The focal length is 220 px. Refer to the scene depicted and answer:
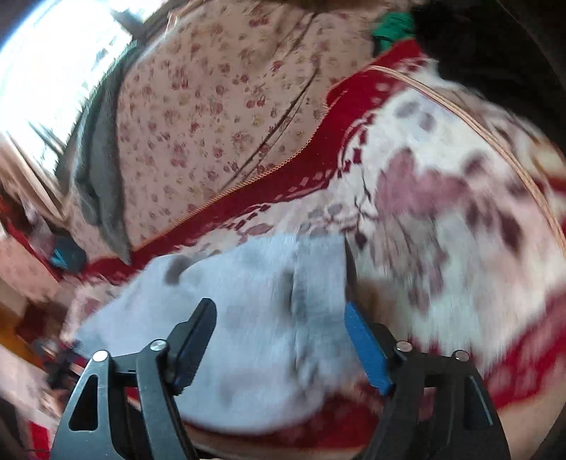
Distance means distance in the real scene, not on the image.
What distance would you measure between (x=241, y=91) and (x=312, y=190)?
310mm

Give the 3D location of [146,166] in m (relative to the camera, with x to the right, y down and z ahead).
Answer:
(-0.403, -0.234, 0.537)

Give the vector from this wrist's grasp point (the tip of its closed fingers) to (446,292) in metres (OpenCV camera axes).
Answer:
(0.130, 0.002, 0.002)

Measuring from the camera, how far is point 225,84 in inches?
16.31

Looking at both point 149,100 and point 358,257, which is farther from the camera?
point 149,100

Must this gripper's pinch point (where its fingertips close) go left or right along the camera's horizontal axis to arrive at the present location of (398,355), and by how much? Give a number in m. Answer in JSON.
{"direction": "right", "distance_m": 0.045}

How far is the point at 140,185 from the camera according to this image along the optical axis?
57.3cm

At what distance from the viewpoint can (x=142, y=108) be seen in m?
0.44

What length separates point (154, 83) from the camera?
396 mm

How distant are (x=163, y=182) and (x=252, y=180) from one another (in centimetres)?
27.8

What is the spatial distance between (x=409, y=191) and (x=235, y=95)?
0.46 meters

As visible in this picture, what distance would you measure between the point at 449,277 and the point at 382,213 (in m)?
0.13

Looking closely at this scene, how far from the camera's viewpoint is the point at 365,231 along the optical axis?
272mm

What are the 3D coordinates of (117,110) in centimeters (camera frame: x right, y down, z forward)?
(-50.9, -41.8, 43.7)

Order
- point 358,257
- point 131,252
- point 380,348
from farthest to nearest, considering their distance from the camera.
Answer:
point 131,252, point 358,257, point 380,348

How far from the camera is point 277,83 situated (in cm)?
39.3

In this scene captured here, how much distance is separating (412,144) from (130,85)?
718 mm

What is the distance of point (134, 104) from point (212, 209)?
16.46 inches

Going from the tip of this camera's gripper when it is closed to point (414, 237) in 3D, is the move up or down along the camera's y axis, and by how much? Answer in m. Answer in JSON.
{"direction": "up", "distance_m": 0.042}

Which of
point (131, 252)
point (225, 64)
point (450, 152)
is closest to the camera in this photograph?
point (450, 152)

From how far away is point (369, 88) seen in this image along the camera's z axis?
256mm

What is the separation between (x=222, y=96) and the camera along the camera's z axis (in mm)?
432

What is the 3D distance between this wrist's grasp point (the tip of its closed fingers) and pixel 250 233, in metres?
0.27

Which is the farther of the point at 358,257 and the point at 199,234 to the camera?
the point at 199,234

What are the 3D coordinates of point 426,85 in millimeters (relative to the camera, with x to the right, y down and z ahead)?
(187, -201, 172)

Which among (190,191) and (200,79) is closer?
(200,79)

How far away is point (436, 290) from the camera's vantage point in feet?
0.47
